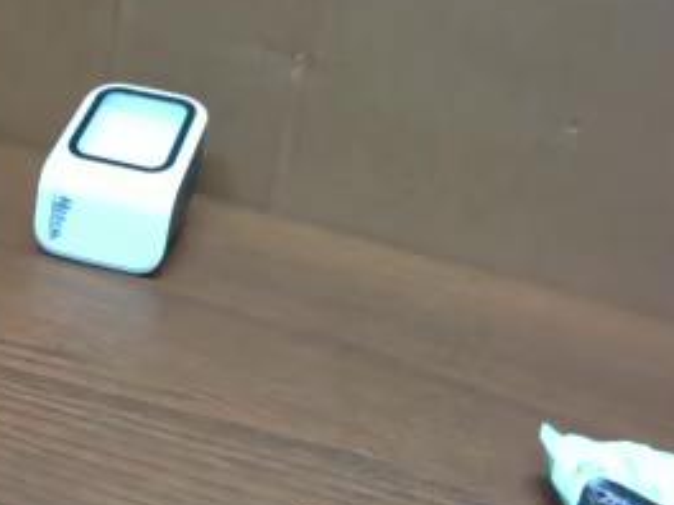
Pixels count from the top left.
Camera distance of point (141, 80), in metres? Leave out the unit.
0.648
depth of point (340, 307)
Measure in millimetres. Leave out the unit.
546
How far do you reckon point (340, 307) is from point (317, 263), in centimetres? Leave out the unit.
6.0
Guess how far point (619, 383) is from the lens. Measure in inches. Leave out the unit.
21.2
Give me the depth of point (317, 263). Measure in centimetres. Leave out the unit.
59.8
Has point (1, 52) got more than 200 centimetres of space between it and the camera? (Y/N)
N.
